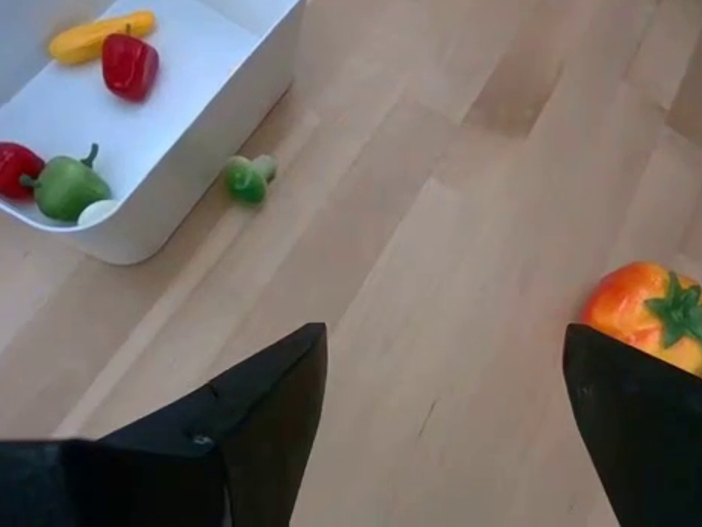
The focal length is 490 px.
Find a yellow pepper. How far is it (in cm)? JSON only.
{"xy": [76, 43], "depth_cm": 29.1}
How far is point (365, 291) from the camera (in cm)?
30.5
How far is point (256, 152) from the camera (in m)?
0.317
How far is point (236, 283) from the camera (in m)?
0.290
